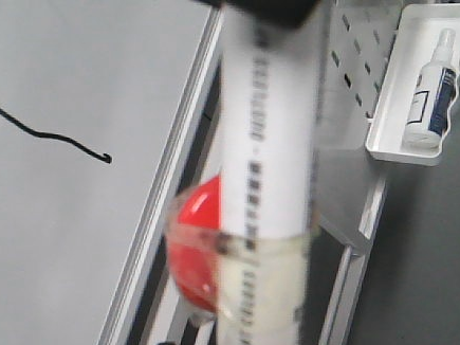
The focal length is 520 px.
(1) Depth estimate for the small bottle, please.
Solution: 22.9 inches from the camera.
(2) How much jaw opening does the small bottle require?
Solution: That'd be about 1.7 inches.
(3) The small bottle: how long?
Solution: Roughly 5.6 inches.
